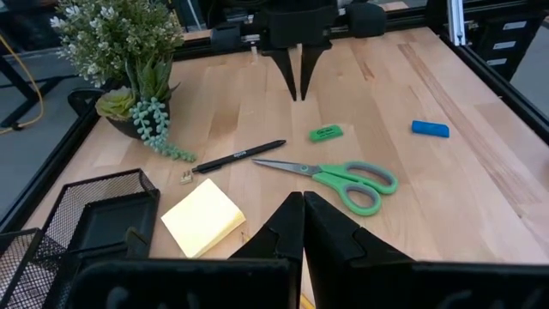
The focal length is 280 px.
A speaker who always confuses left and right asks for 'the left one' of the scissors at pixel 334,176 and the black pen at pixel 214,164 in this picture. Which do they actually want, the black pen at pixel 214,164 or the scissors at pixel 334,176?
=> the scissors
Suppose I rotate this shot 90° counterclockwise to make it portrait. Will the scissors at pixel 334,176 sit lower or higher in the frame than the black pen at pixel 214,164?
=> higher
